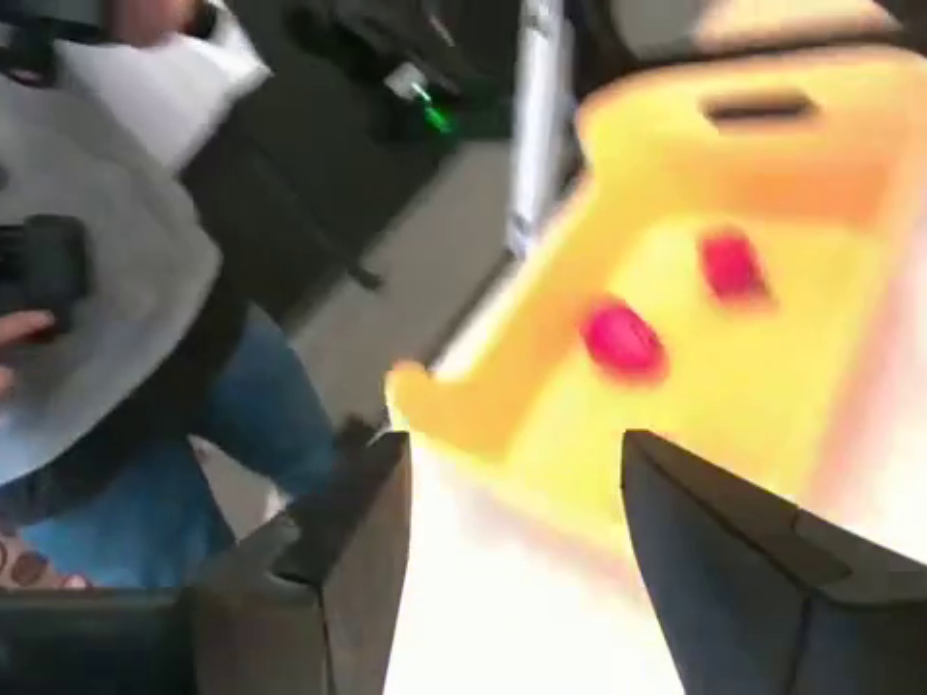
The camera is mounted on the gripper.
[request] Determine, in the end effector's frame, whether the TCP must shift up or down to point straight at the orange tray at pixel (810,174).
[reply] up
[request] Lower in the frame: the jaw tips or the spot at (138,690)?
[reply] the spot at (138,690)
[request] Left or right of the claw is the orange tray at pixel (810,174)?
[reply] right
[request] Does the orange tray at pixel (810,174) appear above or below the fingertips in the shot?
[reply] above
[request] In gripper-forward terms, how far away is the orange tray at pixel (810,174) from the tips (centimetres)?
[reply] 17.1 centimetres
